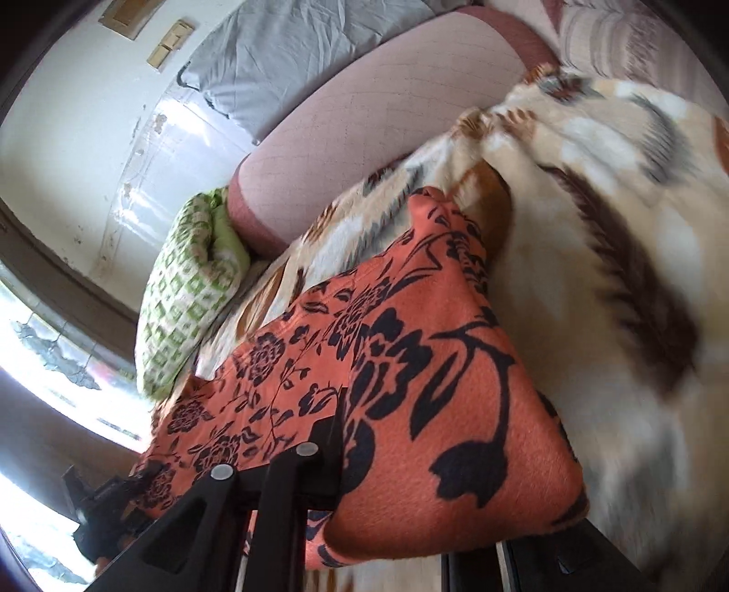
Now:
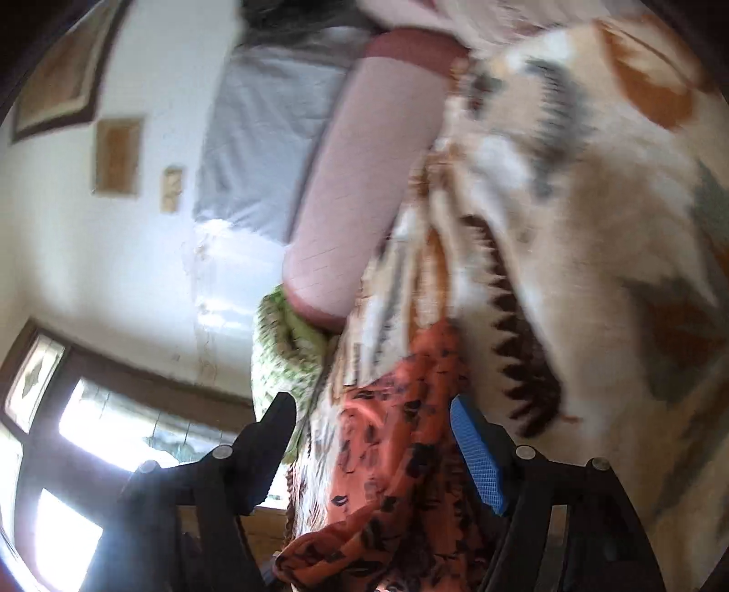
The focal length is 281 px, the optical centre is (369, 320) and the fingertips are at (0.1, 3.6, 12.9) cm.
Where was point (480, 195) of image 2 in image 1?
[574, 154]
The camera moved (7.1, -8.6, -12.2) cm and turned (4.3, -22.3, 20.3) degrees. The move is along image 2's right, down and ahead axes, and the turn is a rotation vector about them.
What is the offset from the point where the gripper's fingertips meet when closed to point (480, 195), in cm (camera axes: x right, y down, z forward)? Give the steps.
Match in image 1: (574, 154)
Lens distortion: too large to triangulate
Depth by eye ≈ 22.0 cm
Right of the camera ≈ 10.0 cm
Down from the camera ≈ -11.3 cm
Offset = (right, down, depth) - fingertips = (10.0, -11.3, 22.0) - (0.1, 3.6, 12.9) = (9.9, -14.9, 9.1) cm
Would the fingertips close on that exact spot? no
